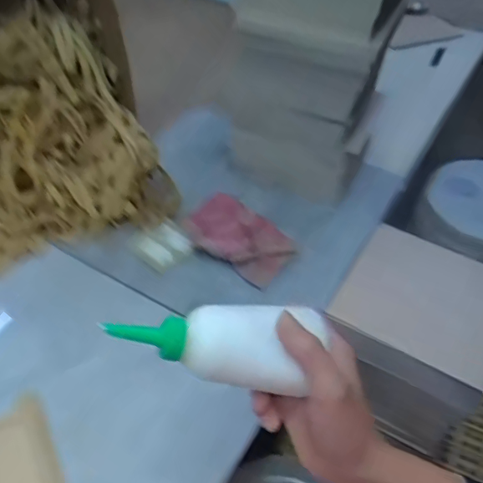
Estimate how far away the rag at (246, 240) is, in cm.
66.4
